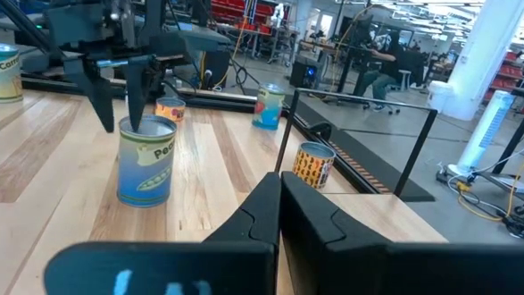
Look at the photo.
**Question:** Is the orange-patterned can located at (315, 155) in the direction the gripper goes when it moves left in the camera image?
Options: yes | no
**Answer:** no

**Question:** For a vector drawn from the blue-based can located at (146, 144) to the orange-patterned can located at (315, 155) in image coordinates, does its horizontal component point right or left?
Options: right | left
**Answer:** right

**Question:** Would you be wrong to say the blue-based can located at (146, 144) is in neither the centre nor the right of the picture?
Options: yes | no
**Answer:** no

